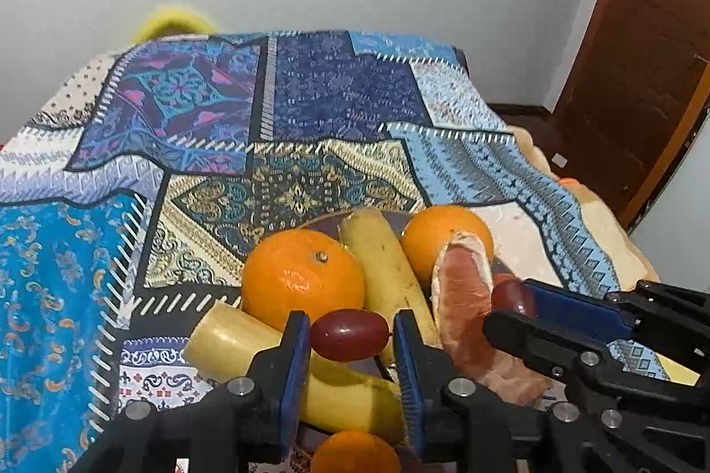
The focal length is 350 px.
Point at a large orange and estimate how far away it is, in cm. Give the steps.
Pixel: (296, 269)
Endpoints: (241, 291), (355, 260)
Apparent span = sqrt((355 - 241)^2 + (291 - 260)^2) = 118 px
True span ≈ 6.1 cm
Depth = focal length * true span / apparent span = 350 * 6.1 / 118 = 18.1 cm
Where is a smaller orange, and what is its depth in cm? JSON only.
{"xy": [355, 469], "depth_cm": 11.2}
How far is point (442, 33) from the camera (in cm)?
132.6
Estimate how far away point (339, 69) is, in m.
0.43
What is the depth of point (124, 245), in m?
0.20
